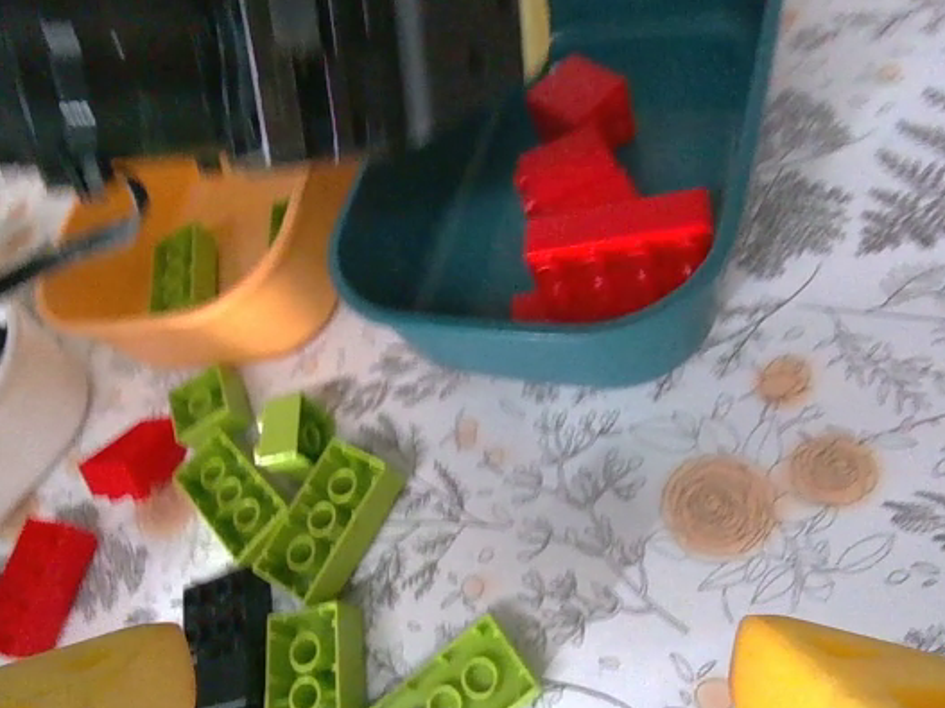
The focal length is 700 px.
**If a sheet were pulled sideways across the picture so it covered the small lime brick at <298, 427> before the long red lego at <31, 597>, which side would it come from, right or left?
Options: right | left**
right

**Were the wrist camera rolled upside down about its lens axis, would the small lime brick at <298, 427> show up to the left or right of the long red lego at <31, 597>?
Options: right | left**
left

